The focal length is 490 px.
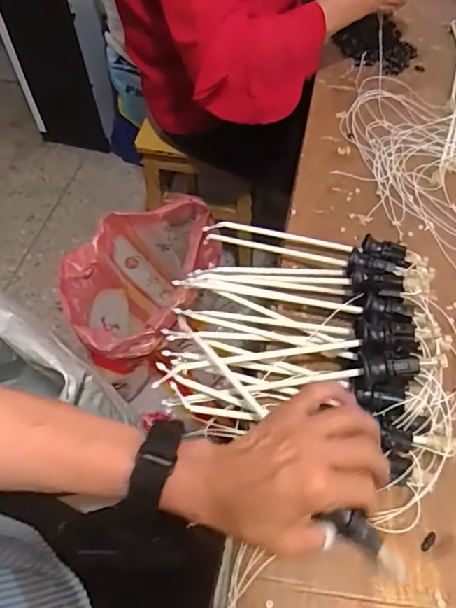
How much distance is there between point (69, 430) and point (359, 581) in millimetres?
239

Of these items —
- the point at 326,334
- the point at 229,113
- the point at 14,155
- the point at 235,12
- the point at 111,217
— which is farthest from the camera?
the point at 14,155

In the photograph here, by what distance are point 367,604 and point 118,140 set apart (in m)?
1.45

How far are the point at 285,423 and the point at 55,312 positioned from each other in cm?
103.5

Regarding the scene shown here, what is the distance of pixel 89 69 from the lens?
1342 mm

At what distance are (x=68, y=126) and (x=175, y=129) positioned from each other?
32.89 inches

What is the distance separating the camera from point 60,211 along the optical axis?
1444mm

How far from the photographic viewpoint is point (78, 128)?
1.52 meters

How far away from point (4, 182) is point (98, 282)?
801mm

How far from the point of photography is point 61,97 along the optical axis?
56.81 inches

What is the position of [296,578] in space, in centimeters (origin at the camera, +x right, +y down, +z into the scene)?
(5.2, 20.1, 37.7)

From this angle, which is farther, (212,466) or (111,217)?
(111,217)

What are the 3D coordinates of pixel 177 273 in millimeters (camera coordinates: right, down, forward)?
(-92, -61, 940)

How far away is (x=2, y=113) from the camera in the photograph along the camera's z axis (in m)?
1.63

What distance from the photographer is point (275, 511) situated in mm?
318

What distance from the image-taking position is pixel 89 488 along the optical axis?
33.3cm

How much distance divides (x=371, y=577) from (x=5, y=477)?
0.27 metres

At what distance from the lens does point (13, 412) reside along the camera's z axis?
0.33 meters

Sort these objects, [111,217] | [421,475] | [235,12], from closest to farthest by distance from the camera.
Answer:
[421,475] → [235,12] → [111,217]

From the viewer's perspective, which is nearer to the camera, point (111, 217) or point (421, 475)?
point (421, 475)

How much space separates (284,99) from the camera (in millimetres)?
656

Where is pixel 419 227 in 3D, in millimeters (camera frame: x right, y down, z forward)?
(223, -89, 553)
